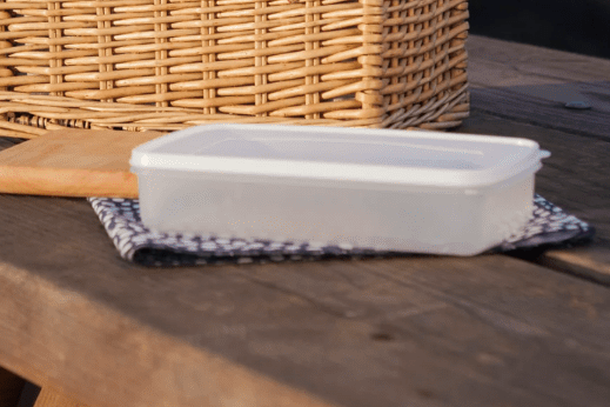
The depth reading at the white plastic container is 1.31m.
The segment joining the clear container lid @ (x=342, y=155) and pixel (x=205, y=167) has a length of 0.12m.
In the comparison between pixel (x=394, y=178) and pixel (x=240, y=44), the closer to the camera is pixel (x=394, y=178).
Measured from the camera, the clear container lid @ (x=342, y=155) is 1.38m away.
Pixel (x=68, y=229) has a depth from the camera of 1.40m.
